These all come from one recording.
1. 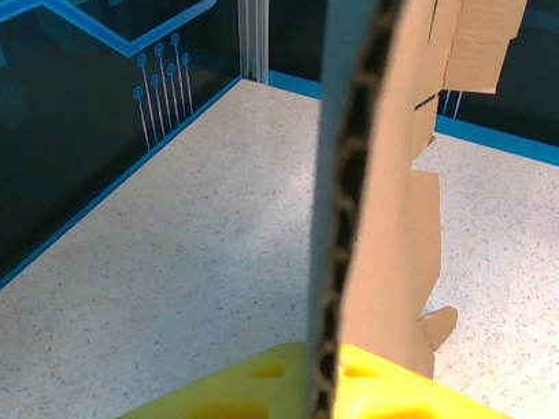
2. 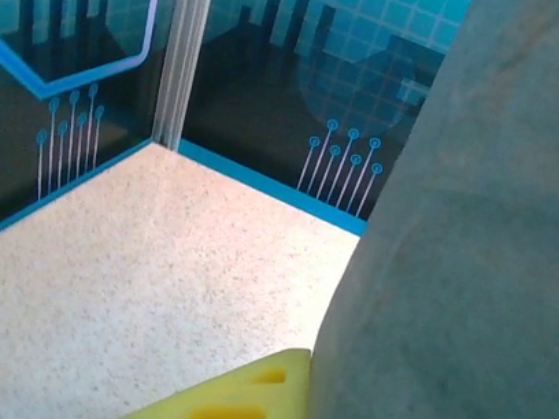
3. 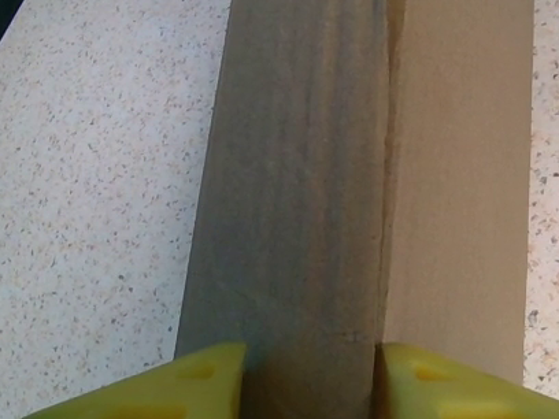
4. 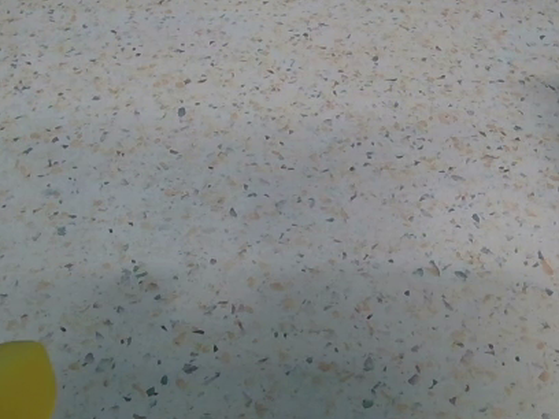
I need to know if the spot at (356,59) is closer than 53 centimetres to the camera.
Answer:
Yes
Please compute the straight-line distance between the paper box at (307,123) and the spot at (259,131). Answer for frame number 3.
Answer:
1.1 centimetres
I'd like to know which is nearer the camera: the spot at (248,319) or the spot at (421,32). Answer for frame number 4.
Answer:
The spot at (248,319)
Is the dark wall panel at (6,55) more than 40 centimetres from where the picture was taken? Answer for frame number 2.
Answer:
Yes
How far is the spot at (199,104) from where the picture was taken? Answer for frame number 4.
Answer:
22.9 centimetres
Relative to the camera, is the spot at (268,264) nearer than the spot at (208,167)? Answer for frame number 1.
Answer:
Yes
